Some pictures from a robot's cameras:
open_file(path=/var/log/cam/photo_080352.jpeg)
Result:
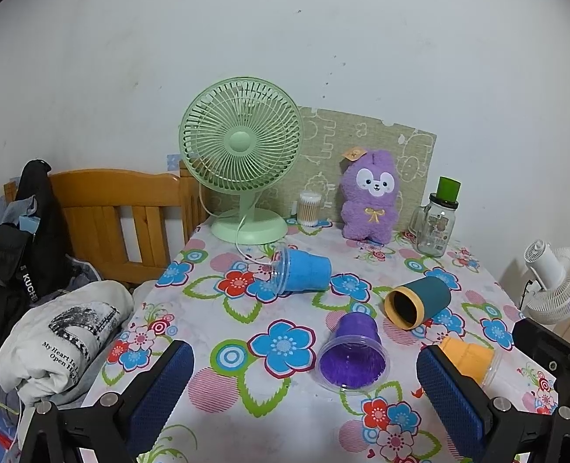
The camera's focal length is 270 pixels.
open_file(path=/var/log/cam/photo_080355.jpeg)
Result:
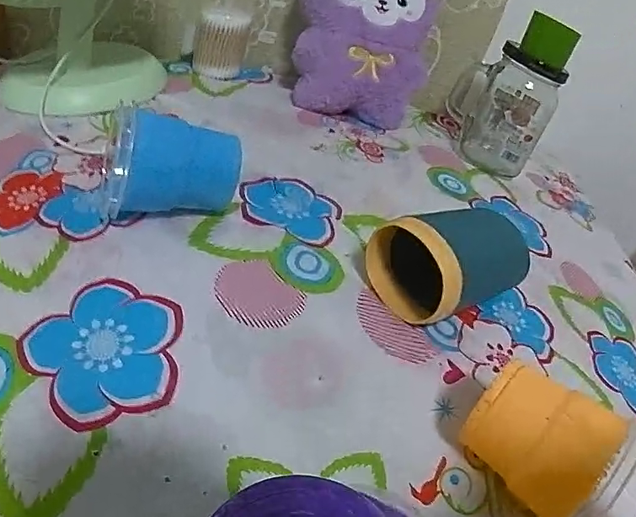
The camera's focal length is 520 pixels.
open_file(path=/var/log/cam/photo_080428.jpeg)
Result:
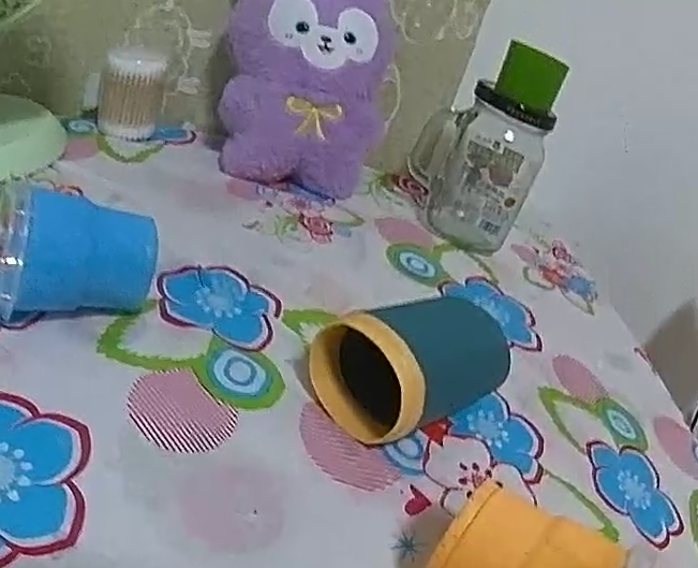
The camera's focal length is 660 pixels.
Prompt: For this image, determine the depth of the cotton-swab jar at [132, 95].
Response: 53.9 centimetres

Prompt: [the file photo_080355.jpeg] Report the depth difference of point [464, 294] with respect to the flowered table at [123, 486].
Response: 10.2 centimetres

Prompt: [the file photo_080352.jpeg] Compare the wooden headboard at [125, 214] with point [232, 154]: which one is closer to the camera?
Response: point [232, 154]

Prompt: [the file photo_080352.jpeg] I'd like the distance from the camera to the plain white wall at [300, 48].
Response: 53.4 centimetres

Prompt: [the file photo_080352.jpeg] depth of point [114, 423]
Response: 5.0 centimetres

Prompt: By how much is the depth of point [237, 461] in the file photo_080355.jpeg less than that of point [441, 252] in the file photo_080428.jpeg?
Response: 34.2 centimetres

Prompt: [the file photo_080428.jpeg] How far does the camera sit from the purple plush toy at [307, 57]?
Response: 51.5 centimetres

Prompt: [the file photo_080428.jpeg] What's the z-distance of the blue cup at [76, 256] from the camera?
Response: 30.4 centimetres

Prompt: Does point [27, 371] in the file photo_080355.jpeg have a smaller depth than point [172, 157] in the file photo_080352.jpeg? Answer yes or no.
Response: yes

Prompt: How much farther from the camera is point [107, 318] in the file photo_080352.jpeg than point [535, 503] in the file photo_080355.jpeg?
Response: 24.7 centimetres

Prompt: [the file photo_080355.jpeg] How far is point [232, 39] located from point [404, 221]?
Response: 33.3 centimetres

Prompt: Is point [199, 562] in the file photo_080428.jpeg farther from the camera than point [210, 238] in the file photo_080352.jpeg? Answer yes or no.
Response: no

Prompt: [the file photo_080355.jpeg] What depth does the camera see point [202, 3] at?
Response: 53.1 centimetres

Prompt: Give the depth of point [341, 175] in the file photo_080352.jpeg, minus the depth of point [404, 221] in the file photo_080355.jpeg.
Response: 35.6 centimetres

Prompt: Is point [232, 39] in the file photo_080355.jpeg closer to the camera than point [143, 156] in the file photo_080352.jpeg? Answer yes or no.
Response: yes

